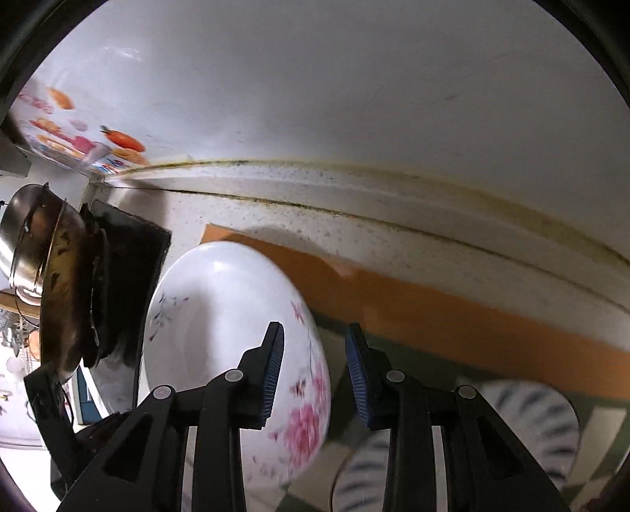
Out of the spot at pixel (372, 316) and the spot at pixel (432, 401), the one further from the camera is the spot at pixel (372, 316).
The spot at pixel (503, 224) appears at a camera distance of 0.088 m.
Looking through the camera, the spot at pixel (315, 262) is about 0.158 m away.
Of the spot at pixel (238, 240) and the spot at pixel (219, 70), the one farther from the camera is the spot at pixel (238, 240).
